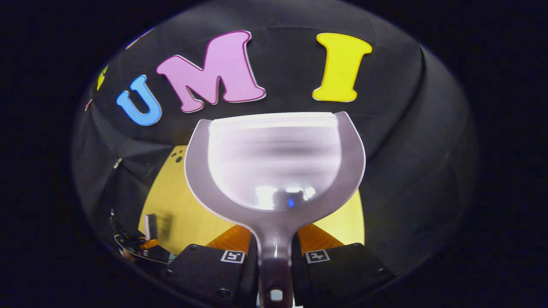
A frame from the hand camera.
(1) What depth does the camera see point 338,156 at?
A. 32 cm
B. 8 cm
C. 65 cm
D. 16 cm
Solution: D
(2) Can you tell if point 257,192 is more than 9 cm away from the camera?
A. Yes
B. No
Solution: A
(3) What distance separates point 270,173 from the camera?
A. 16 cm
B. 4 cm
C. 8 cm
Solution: A
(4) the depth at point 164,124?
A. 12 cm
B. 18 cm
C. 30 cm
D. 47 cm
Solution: D
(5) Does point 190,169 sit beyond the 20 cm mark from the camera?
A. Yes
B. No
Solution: B
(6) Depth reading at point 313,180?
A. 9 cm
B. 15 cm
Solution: B
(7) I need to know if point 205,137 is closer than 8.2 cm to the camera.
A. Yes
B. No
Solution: B
